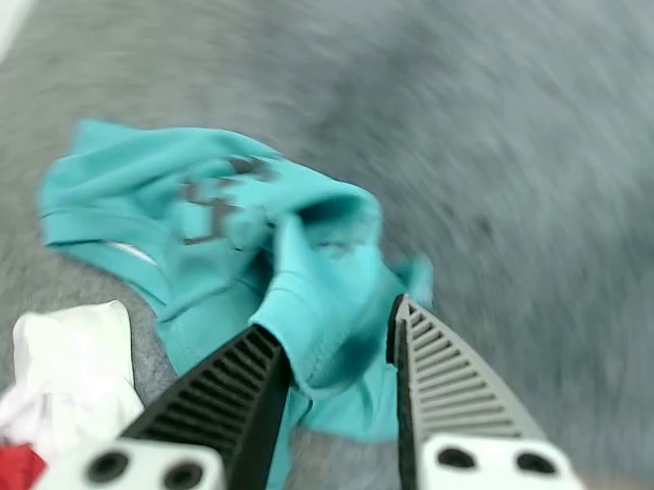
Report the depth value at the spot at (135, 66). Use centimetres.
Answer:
Approx. 31.2 cm
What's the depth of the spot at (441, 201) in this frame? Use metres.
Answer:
Approx. 0.252 m
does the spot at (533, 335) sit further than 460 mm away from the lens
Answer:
No
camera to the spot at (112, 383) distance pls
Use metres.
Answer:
Approx. 0.288 m
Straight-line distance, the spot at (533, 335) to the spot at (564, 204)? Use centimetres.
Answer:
Approx. 6.8 cm
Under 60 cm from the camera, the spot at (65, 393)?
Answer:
Yes
